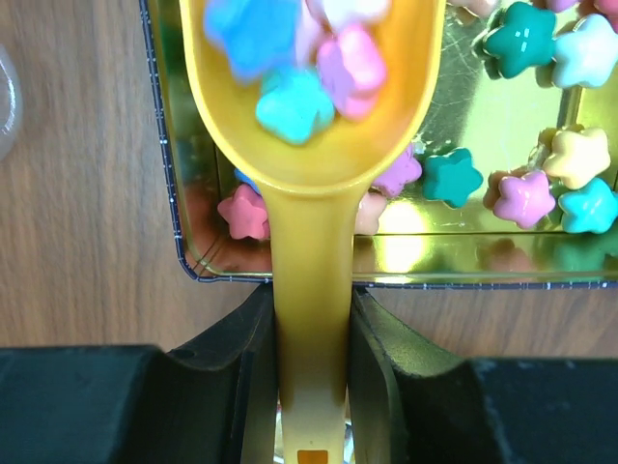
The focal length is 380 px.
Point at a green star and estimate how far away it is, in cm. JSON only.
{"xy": [522, 43], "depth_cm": 12.9}
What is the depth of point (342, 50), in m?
0.10
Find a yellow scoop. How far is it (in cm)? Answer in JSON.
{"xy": [312, 184], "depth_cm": 9.2}
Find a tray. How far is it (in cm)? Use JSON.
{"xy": [428, 246], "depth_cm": 15.4}
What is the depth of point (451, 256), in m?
0.14
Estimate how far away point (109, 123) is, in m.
0.16
